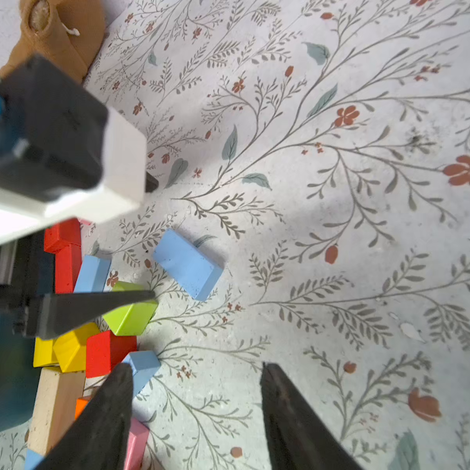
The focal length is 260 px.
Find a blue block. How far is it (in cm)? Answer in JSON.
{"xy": [185, 263], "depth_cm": 21.1}
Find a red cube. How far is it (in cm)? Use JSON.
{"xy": [107, 348], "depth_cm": 21.0}
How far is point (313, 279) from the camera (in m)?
0.170
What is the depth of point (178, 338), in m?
0.212
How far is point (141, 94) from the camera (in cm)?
33.9
